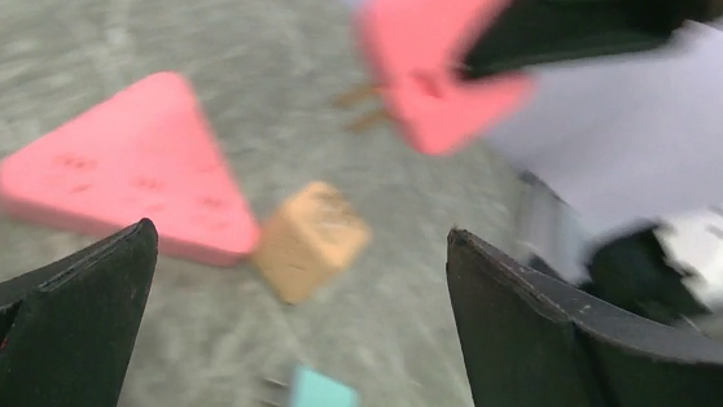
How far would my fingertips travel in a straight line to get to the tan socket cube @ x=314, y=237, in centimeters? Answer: 17.2cm in a straight line.
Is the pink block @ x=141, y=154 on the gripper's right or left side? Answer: Left, judging by the image.
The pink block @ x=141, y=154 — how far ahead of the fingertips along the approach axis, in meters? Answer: That'd be 0.124m.
